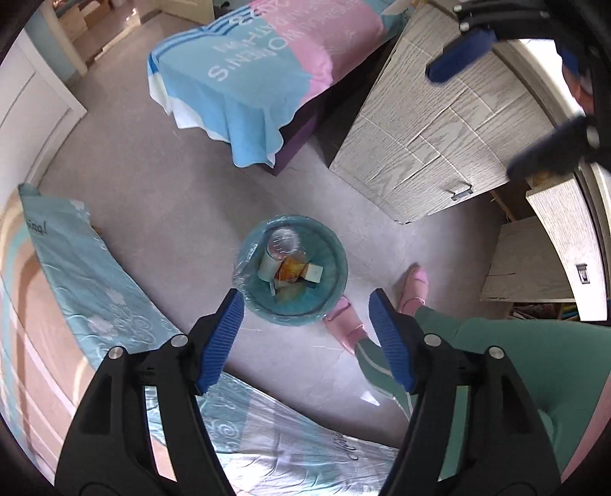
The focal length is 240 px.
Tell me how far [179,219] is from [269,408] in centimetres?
66.2

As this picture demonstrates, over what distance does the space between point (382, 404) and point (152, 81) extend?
1.323m

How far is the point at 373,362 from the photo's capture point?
0.504 meters

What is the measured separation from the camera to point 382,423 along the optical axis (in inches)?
28.13

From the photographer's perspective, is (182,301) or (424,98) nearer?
(424,98)

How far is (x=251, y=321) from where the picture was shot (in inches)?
28.01

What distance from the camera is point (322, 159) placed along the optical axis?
80.7 cm

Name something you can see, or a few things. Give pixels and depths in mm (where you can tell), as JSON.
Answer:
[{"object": "teal floral cover", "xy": [95, 267]}, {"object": "clear plastic bottle", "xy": [280, 244]}, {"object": "small white box", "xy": [314, 273], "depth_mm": 649}, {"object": "round teal trash bin", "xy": [336, 282], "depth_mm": 534}, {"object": "grey wood cabinet", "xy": [431, 126], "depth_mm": 372}]

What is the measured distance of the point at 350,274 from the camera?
0.775 metres

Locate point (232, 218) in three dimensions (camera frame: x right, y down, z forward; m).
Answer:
(-0.242, -0.069, 0.745)

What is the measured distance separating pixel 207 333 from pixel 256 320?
0.684 metres

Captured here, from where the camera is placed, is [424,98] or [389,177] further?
[389,177]

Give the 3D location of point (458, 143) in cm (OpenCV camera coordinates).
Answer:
(29.6, -18.7, 35.6)

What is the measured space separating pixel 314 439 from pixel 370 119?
2.745 ft

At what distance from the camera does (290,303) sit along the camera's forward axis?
1.971ft

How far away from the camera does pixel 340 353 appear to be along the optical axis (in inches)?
28.94

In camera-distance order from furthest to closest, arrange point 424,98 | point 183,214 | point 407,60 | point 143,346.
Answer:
point 183,214 > point 143,346 > point 424,98 > point 407,60

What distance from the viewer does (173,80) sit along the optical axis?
15.01 inches
